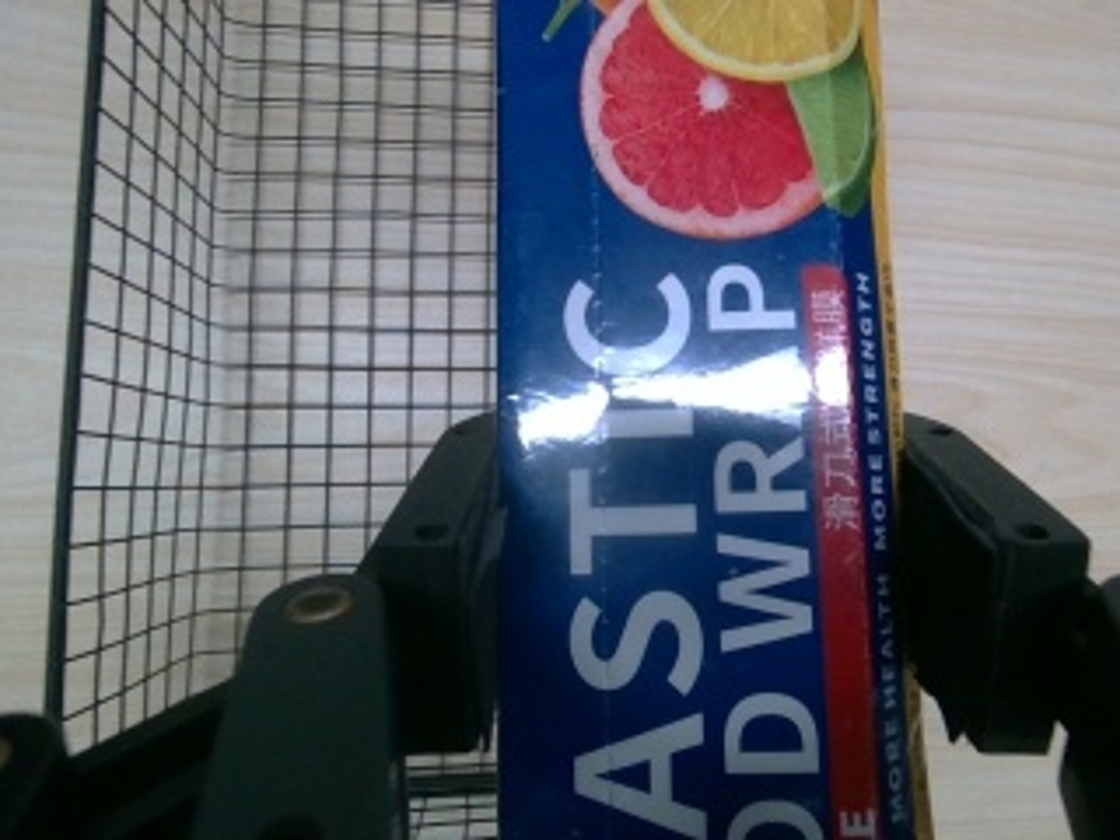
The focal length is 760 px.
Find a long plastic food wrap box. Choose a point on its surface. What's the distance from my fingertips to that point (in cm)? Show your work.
Where the fingertips would meet: at (688, 463), depth ≈ 11.2 cm
Long plastic food wrap box: at (691, 456), depth ≈ 7.9 cm
Ahead = object depth − fingertip depth = 7.9 − 11.2 = -3.3 cm
Right of the fingertips ≈ -0.3 cm
Down from the fingertips ≈ -0.3 cm
Total distance = √(ahead² + right² + down²) = √((-3.3)² + (-0.3)² + (-0.3)²) = 3.3 cm
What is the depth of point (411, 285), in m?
0.253
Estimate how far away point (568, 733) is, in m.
0.075
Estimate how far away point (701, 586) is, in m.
0.076
